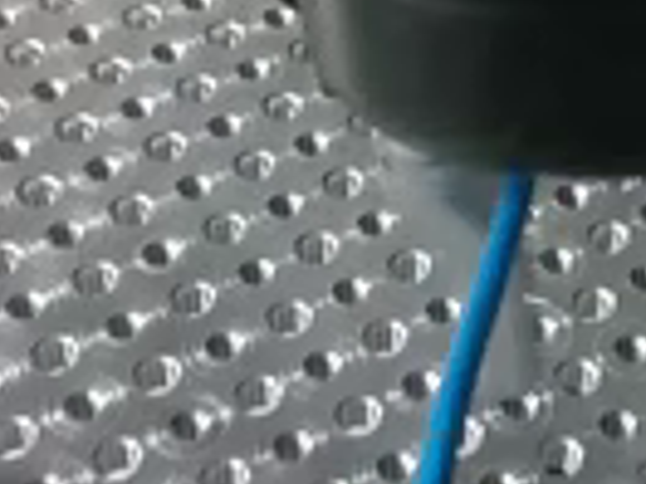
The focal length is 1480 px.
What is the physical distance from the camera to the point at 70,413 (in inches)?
11.71

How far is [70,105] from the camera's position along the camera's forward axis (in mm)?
354

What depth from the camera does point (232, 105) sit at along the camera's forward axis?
1.161 ft

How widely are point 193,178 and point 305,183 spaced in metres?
0.024

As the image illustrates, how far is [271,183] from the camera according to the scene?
1.105 feet

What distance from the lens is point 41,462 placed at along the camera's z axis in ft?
0.950

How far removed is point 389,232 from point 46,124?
0.082 m

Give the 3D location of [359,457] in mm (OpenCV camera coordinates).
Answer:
(7, 41, 287)

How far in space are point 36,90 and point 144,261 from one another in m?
0.060

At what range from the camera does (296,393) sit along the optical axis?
0.298 meters

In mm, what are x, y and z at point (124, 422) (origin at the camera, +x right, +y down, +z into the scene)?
(-37, 35, 295)

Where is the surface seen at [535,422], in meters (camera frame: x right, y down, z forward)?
(0.041, 0.036, 0.291)

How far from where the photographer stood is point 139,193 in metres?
0.336

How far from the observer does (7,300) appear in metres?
0.316

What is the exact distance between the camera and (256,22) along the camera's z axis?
374 millimetres
